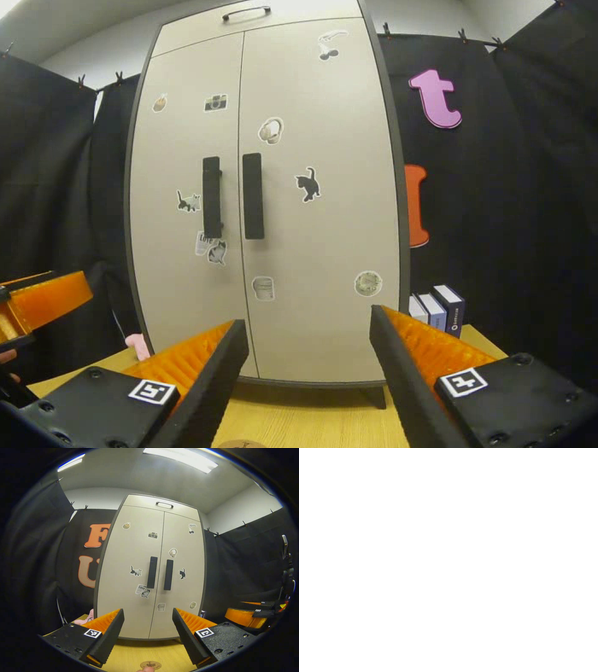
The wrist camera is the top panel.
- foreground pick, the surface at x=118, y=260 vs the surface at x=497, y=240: The surface at x=497, y=240.
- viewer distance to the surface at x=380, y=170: 0.41 m.
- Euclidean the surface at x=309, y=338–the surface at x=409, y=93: 0.97 m.
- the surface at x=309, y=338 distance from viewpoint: 0.44 m.
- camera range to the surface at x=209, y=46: 0.46 m.
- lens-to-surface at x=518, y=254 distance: 0.78 m.
